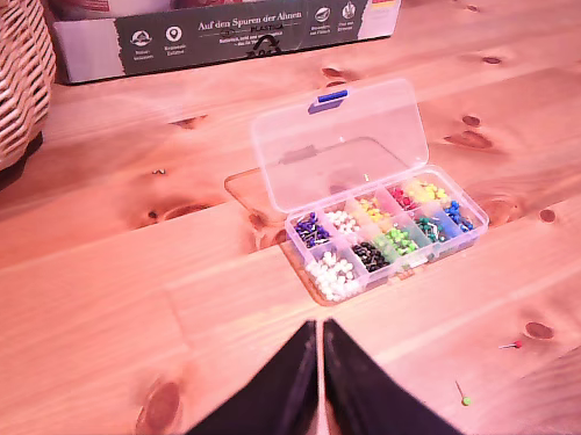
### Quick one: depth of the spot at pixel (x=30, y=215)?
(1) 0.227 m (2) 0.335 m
(2)

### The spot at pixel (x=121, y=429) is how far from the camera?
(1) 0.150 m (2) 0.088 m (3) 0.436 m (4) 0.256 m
(4)

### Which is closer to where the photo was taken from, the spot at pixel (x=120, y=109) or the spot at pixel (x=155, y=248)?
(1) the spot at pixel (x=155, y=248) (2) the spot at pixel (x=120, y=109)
(1)

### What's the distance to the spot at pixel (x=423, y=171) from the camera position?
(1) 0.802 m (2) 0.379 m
(2)

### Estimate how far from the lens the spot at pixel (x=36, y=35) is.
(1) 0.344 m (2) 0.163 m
(1)

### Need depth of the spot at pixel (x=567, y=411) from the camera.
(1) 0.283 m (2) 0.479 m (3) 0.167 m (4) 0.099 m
(1)

